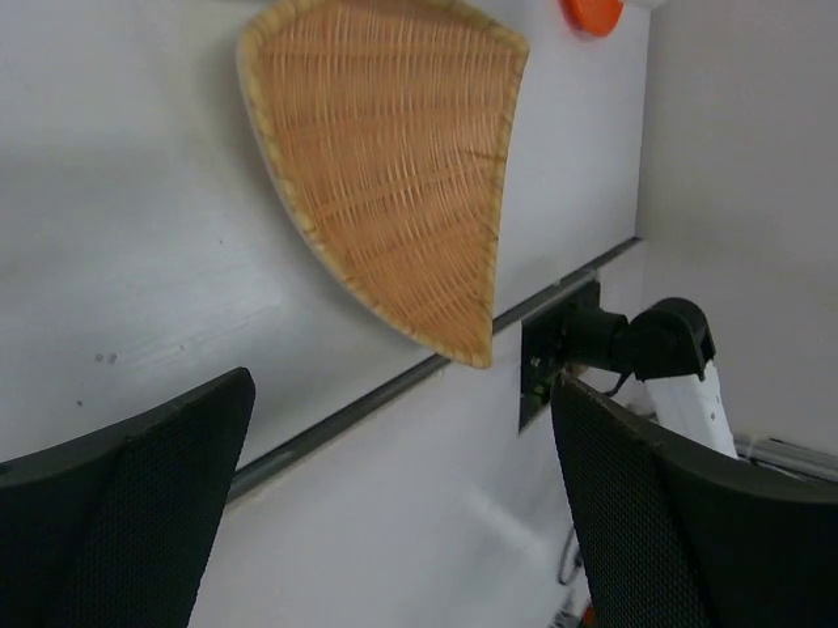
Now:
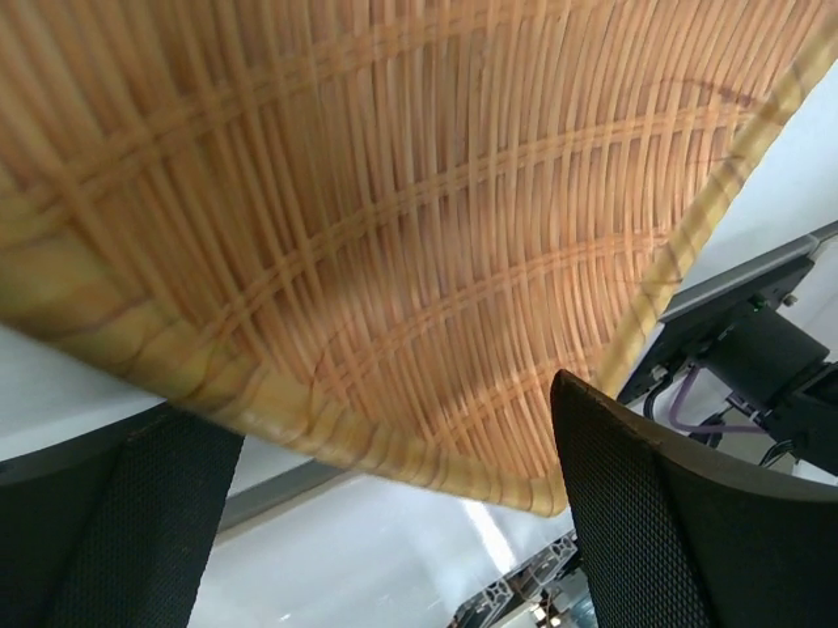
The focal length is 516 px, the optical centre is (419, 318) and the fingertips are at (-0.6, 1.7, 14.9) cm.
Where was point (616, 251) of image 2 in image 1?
[461, 231]
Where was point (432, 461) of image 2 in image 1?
[410, 327]
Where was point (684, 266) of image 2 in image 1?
[496, 232]
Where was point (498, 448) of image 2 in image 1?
[442, 331]
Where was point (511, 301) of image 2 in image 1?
[421, 258]
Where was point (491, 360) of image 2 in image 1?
[421, 287]
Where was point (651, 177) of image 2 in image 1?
[462, 194]
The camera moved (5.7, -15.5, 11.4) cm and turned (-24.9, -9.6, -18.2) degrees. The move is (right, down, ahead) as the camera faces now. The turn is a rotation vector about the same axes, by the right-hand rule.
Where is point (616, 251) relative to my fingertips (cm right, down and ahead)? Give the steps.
In image 1: (461, 231)
Lens distortion: small
Corrected for the turn = (461, 231) rotated by (24.9, 9.6, 18.2) degrees = (639, -1)
Parallax in y = -1 - 251 = -252 px
Pixels from centre = -1 - 318 = -319 px
Depth = (focal length · move down - pixels from centre · move ahead) / parallax = (516 · (-15.5) - (-319) · 11.4) / (-252) = (-7998 - (-3636.6)) / (-252) = -4361.4 / (-252) = 17.3 cm
Right of the camera = (x - centre x) · depth / focal length = (616 - 419) · 17.3 / 516 = 6.6 cm
Down from the camera = (y - centre y) · depth / focal length = (251 - 318) · 17.3 / 516 = -2.2 cm
Offset = (right, down, depth) - fingertips = (6.6, -2.2, 17.3) - (-0.6, 1.7, 14.9) = (7.2, -3.9, 2.4) cm
Would closing now pinch that exact spot? no
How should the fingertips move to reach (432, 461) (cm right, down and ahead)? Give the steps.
In image 1: (410, 327)
Lens distortion: small
Corrected for the turn = (410, 327) rotated by (24.9, 9.6, 18.2) degrees = (536, 103)
Parallax in y = 103 - 461 = -358 px
Pixels from centre = 103 - 318 = -215 px
Depth = (focal length · move down - pixels from centre · move ahead) / parallax = (516 · (-15.5) - (-215) · 11.4) / (-358) = (-7998 - (-2451)) / (-358) = -5547 / (-358) = 15.5 cm
Right of the camera = (x - centre x) · depth / focal length = (432 - 419) · 15.5 / 516 = 0.4 cm
Down from the camera = (y - centre y) · depth / focal length = (461 - 318) · 15.5 / 516 = 4.3 cm
Offset = (right, down, depth) - fingertips = (0.4, 4.3, 15.5) - (-0.6, 1.7, 14.9) = (1.0, 2.6, 0.6) cm
Would closing now pinch that exact spot? no
